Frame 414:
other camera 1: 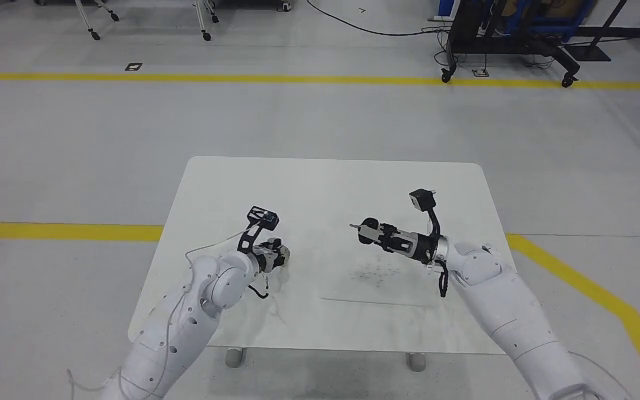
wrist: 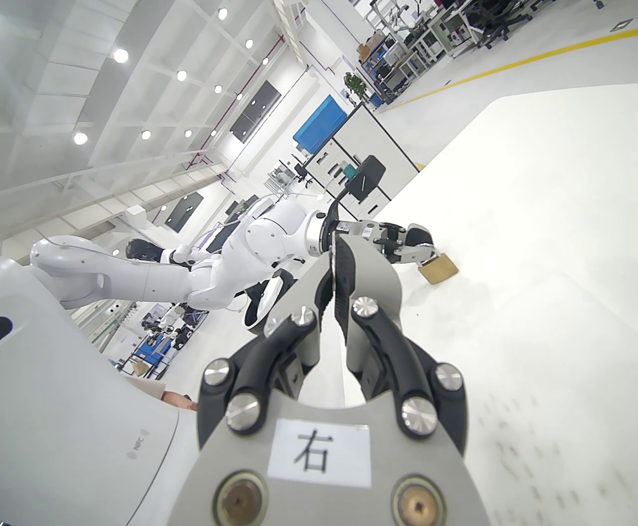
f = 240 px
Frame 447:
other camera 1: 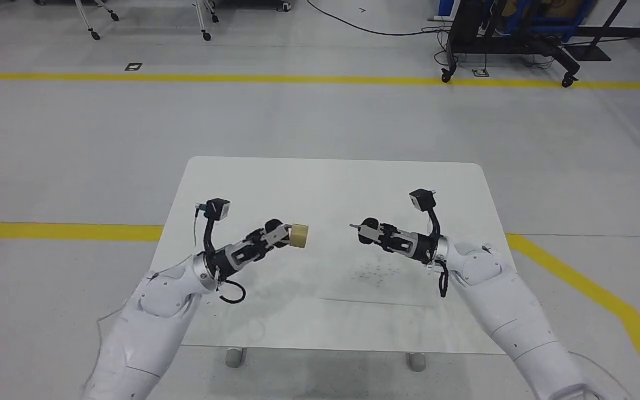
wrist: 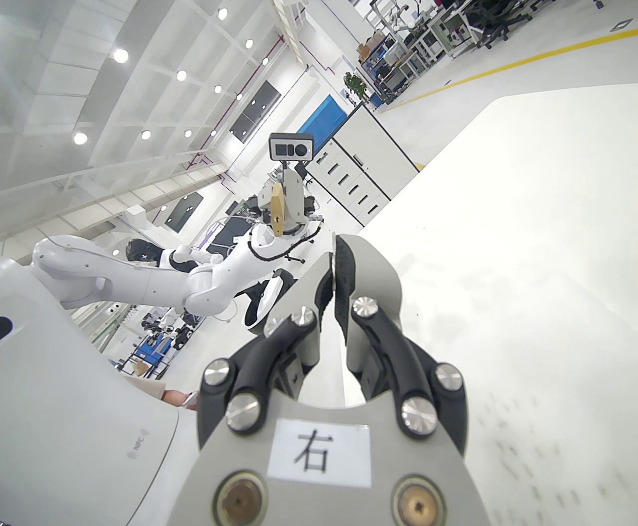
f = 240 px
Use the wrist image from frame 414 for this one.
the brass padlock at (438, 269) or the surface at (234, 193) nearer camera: brass padlock at (438, 269)
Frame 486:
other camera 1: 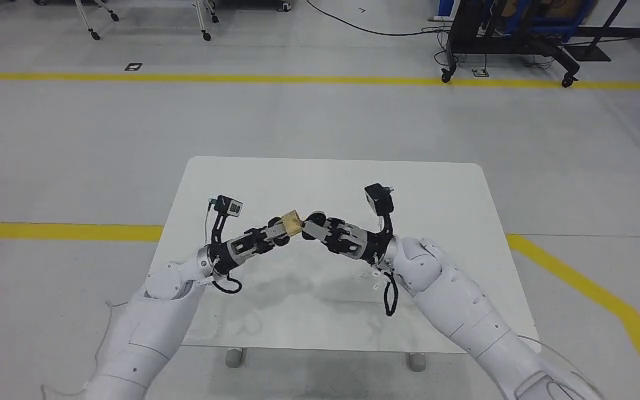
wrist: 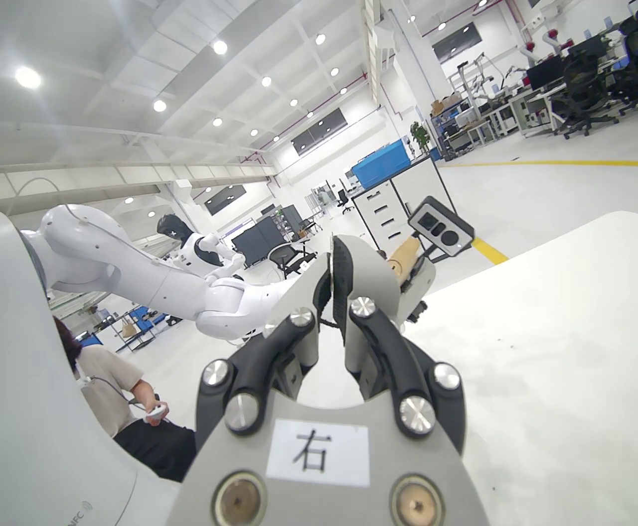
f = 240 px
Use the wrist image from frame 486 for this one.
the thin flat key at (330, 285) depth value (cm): 12
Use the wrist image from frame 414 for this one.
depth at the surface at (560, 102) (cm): 37
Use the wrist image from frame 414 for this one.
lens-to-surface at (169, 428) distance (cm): 34
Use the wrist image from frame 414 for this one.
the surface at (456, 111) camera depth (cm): 273
